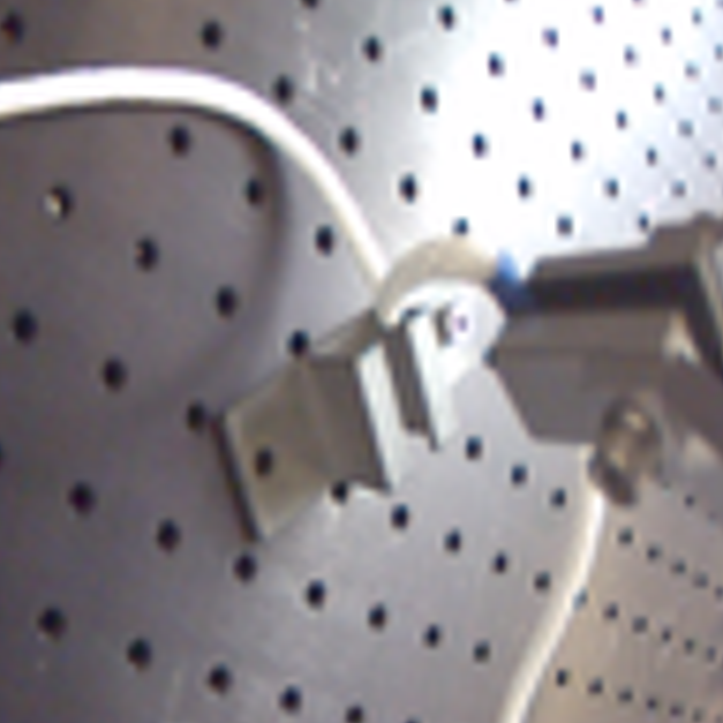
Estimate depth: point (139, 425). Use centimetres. 19.0 centimeters
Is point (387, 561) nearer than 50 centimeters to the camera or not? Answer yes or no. yes
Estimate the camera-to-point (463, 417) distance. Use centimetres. 25.6 centimeters
